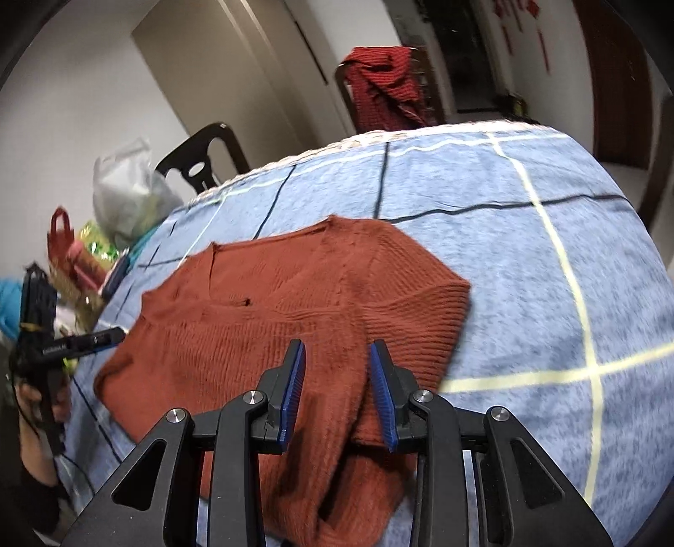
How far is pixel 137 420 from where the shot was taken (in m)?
0.17

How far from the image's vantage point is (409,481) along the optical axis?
0.10m

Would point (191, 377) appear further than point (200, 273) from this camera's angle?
No

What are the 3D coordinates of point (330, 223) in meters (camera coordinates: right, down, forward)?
(-0.005, -0.056, 0.244)

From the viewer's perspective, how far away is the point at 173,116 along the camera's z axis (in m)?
0.91

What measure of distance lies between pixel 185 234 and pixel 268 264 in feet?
1.04

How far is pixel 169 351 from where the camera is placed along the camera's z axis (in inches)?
8.18

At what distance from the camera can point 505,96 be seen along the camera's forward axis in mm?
1914

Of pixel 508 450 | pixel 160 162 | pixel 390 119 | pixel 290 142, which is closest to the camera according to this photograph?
pixel 508 450

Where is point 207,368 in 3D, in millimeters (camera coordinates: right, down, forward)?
(-96, 65, 172)

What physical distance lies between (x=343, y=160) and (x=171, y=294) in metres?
0.31

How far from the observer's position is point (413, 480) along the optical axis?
0.10m

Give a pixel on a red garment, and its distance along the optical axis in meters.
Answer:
(381, 83), 0.754 meters

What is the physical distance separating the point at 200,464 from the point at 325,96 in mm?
1395

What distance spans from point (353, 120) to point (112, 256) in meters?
1.08

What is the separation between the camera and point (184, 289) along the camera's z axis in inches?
11.63

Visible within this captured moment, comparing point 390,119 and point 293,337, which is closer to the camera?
point 293,337

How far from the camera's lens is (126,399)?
0.19m
